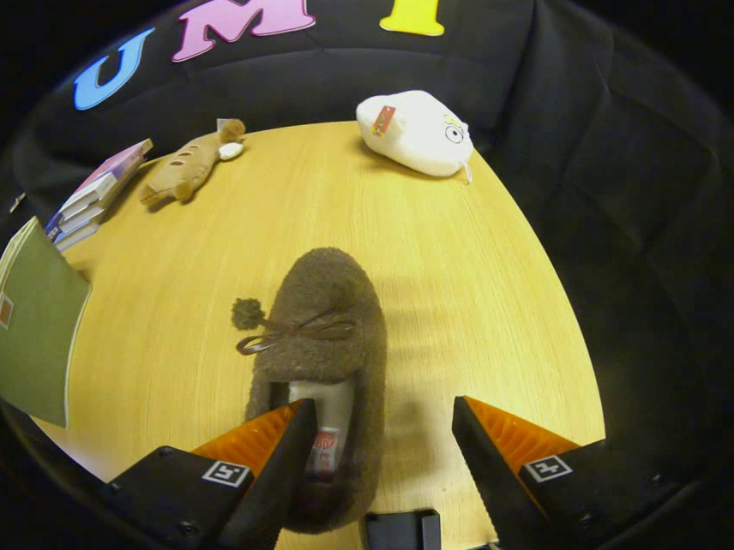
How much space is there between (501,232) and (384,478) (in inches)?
12.70

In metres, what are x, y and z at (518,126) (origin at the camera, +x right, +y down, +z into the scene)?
(0.445, -0.535, 0.652)

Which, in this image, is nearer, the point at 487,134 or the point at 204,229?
the point at 204,229

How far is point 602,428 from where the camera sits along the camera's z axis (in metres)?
0.147

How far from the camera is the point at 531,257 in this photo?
28.9 centimetres

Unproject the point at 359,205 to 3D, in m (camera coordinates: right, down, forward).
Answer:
(-0.010, -0.104, 0.353)

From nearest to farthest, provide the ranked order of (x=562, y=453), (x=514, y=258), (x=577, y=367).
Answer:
1. (x=562, y=453)
2. (x=577, y=367)
3. (x=514, y=258)

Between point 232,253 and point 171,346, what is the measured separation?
14.1 cm

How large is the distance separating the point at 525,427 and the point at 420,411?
0.107 meters

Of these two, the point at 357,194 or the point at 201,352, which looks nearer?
the point at 201,352

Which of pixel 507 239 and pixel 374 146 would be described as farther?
pixel 374 146

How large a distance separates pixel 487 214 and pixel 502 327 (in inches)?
7.44

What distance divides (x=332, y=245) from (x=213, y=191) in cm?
27.4

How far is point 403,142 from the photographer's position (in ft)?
1.097

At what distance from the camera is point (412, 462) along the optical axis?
0.514 ft

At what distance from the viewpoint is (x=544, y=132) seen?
57.9cm

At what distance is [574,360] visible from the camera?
0.199 metres

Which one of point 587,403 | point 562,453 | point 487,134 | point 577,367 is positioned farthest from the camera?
point 487,134

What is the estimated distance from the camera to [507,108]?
2.134 ft

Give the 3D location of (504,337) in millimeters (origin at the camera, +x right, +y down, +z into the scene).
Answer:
(122, 62, 223)

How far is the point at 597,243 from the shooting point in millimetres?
547

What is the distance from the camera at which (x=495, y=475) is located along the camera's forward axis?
0.216 feet

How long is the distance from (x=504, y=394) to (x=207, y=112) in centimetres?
88.8
